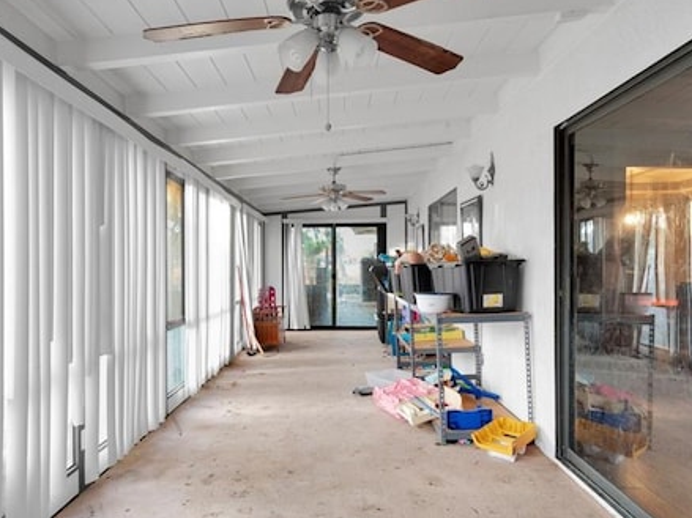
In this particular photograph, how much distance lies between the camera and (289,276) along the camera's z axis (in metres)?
9.23

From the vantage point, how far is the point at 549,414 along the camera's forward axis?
313cm

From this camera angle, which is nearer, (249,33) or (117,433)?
(249,33)

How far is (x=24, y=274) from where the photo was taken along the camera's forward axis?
200 cm

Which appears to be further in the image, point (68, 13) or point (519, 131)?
point (519, 131)

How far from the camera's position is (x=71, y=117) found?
2.46 meters

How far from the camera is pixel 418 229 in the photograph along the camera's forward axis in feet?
25.4

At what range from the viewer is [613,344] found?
8.46ft

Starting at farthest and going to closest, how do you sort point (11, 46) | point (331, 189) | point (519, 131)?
point (331, 189), point (519, 131), point (11, 46)

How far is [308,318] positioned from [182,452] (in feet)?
20.4

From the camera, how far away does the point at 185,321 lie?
439cm

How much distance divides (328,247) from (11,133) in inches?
292

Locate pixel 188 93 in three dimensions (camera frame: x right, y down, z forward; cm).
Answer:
(-105, -109, 323)

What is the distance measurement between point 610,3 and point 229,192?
14.7 feet

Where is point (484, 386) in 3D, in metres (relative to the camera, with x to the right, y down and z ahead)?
(1.28, 1.20, 4.56)

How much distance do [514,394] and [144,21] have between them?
3.48 meters

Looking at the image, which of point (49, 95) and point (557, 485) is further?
point (557, 485)

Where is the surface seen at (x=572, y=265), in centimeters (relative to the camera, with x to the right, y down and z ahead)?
(132, 5, 294)

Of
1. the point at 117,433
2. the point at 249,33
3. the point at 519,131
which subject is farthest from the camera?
the point at 519,131

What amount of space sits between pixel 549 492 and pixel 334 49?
2.44m

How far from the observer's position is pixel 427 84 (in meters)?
3.19

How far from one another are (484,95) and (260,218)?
521 cm

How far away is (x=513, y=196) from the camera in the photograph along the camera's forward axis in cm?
380
